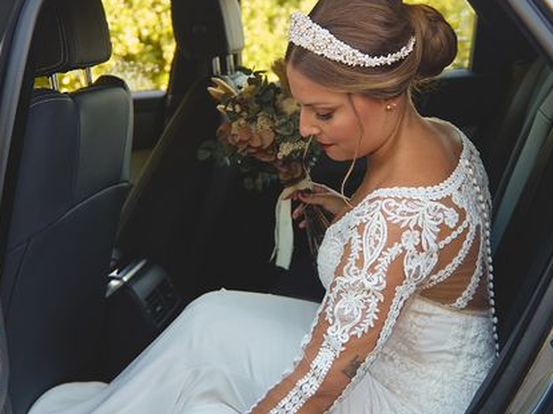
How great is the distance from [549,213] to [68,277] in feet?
3.53

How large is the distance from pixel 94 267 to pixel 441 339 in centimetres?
90

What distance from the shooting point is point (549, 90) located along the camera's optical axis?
265cm

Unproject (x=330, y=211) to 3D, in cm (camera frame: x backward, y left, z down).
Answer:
(-244, -13, 1)

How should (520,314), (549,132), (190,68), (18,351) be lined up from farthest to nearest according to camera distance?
(190,68)
(549,132)
(18,351)
(520,314)

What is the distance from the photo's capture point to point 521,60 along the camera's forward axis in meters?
3.73

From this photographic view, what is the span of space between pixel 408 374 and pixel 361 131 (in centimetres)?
50

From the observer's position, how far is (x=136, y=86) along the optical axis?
4.80 metres

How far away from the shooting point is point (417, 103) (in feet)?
11.5

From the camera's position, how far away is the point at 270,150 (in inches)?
90.1

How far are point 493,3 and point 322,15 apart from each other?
6.26ft

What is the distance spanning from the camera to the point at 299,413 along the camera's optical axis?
174 cm

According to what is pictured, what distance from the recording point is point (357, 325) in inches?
66.7

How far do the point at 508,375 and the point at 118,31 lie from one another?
3506 mm

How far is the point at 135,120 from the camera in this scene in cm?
417

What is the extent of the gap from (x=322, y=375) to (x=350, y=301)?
14 centimetres

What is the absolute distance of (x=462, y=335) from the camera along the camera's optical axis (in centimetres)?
197

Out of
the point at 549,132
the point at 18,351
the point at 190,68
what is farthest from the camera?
the point at 190,68

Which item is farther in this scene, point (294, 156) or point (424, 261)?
point (294, 156)

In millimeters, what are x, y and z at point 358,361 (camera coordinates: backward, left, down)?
(-1717, -142, 267)

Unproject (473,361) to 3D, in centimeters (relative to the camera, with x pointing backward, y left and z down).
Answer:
(-198, -39, 31)

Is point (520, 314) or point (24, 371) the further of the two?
point (24, 371)
